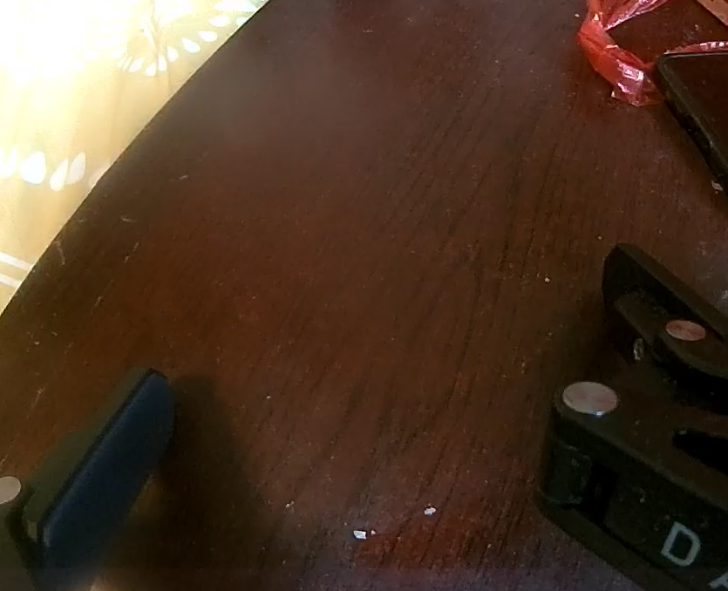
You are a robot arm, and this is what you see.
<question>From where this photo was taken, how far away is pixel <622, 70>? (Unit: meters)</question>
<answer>Looks like 0.13 m.</answer>
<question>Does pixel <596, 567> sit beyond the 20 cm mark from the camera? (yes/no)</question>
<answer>no</answer>
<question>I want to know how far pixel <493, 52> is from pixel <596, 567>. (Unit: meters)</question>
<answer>Roughly 0.14 m.</answer>
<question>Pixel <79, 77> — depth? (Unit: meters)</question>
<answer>Somewhere near 0.20 m.</answer>
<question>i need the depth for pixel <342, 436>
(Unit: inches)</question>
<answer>It's about 4 in away.</answer>
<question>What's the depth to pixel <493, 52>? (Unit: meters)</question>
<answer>Close to 0.15 m.</answer>
